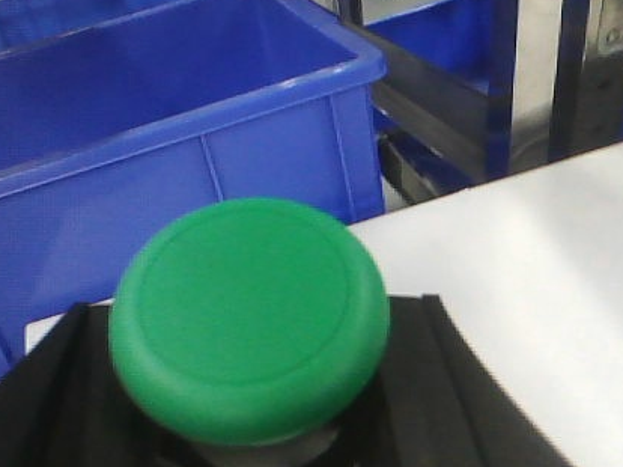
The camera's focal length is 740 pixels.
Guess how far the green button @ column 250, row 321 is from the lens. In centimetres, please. 9.7cm
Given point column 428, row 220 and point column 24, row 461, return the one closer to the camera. point column 24, row 461
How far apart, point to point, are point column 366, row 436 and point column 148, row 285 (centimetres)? 3.6cm
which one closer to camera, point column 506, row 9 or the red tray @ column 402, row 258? red tray not visible
